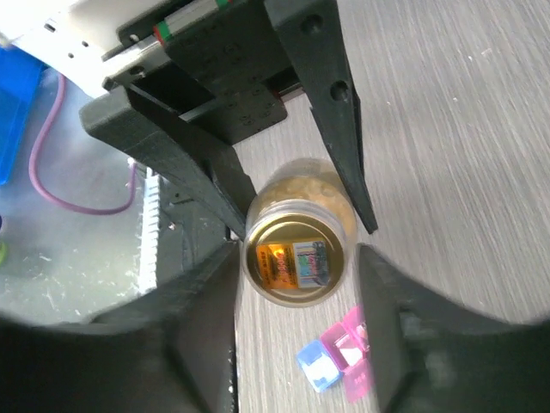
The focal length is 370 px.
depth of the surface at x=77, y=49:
139 millimeters
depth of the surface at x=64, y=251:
569 millimeters
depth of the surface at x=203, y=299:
91 millimeters
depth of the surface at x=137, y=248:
511 millimeters
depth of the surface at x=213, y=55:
145 millimeters
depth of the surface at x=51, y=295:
548 millimeters
